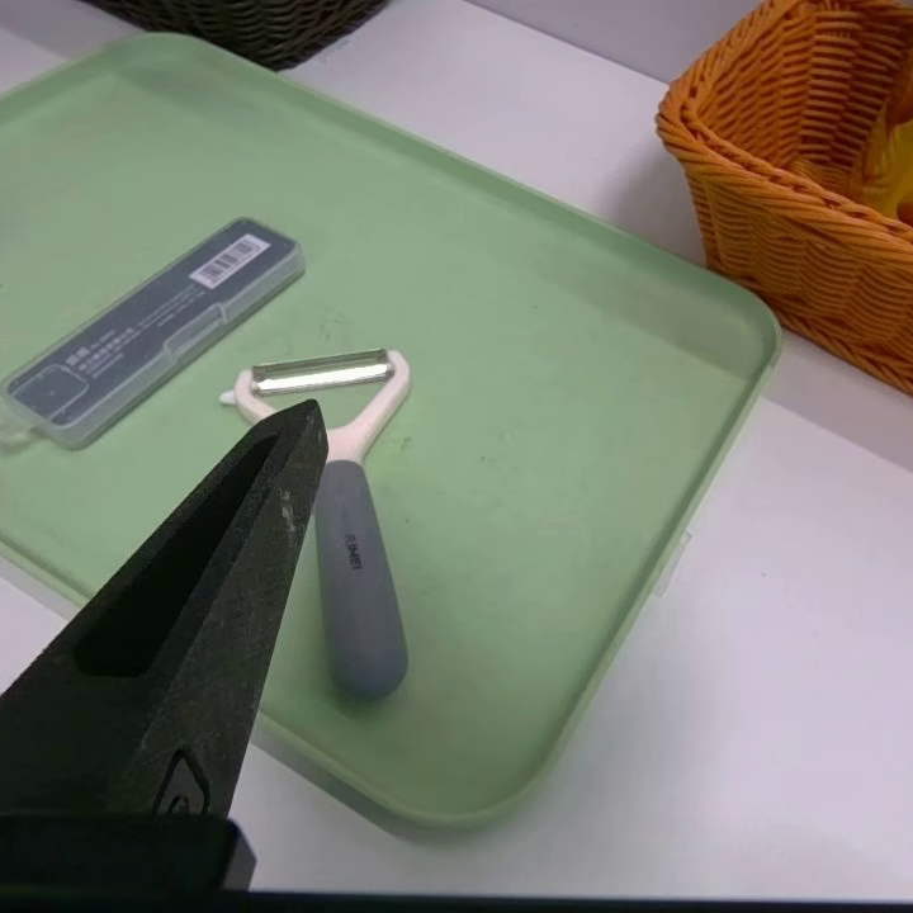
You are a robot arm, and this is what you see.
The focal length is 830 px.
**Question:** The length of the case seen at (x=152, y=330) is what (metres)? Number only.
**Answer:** 0.125

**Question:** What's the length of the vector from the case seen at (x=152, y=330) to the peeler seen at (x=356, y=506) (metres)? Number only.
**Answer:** 0.115

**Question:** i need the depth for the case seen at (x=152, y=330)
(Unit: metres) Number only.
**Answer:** 0.310

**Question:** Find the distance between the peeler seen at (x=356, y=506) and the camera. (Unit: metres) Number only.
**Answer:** 0.273

